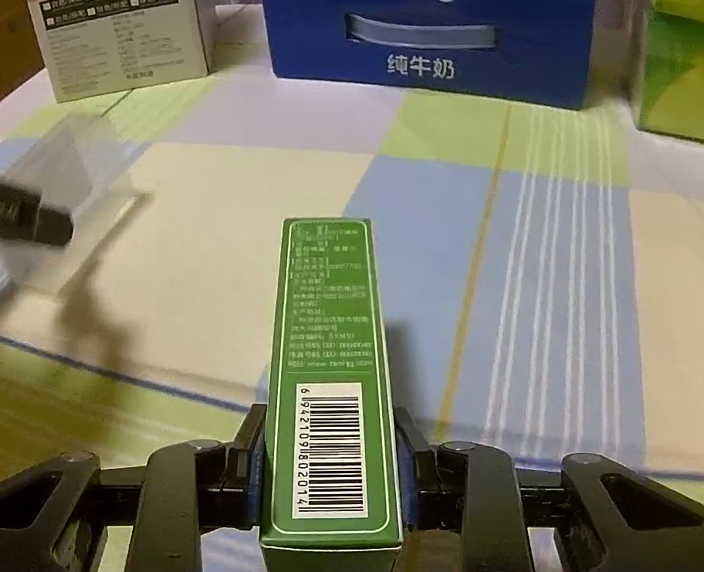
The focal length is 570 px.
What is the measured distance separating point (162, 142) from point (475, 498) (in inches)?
12.96

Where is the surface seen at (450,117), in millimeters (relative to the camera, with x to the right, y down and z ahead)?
(62, -105, 349)

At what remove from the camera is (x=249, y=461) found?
4.01 inches

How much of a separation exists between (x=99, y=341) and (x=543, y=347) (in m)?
0.185

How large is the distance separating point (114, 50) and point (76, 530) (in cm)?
41.0

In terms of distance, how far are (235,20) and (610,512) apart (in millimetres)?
547

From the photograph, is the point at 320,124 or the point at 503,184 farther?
the point at 320,124

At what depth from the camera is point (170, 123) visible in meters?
0.371

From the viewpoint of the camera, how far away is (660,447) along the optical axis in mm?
181

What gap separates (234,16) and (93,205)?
1.094 ft

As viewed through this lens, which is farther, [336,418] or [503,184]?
[503,184]

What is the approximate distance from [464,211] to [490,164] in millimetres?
48

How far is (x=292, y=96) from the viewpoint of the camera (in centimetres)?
38.4

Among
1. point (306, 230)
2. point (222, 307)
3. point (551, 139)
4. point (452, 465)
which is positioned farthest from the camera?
point (551, 139)

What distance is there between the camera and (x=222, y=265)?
264mm

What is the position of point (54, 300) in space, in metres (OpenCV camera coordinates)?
(-0.143, 0.007, 0.253)

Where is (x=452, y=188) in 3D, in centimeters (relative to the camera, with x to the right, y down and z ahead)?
(5.3, -5.1, 29.6)

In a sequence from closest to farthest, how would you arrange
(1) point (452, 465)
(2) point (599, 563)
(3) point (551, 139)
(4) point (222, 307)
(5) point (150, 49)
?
(2) point (599, 563), (1) point (452, 465), (4) point (222, 307), (3) point (551, 139), (5) point (150, 49)

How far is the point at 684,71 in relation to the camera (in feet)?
0.974

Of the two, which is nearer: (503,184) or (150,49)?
(503,184)

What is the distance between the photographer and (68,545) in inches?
2.56

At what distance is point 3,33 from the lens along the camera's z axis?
3.208ft

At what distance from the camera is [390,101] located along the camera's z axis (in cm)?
37.0
